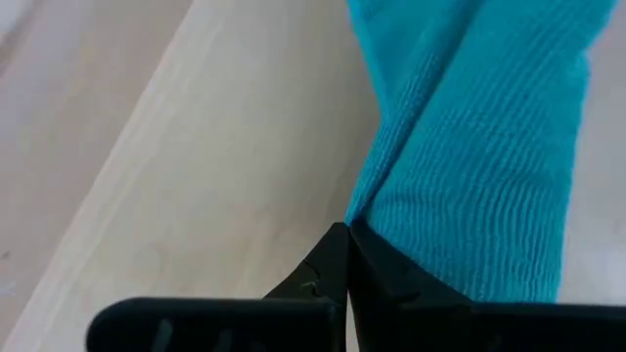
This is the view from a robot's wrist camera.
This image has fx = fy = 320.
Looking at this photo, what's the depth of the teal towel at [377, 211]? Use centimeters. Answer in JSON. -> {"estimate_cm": 10.2}
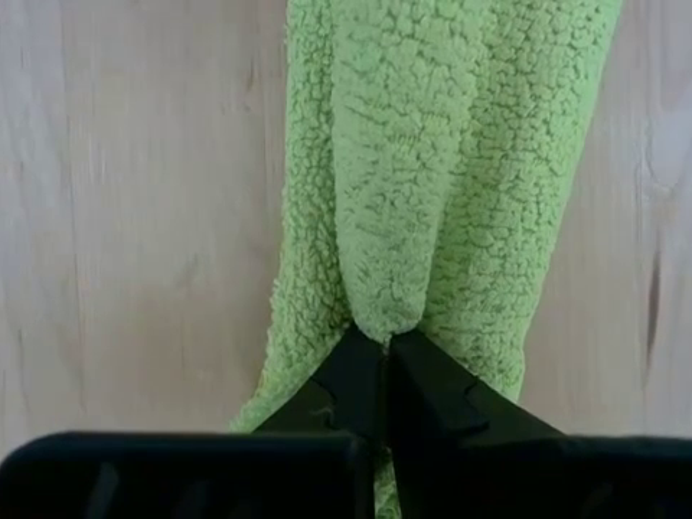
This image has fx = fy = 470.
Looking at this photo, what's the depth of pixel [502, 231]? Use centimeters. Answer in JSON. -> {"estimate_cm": 9.7}
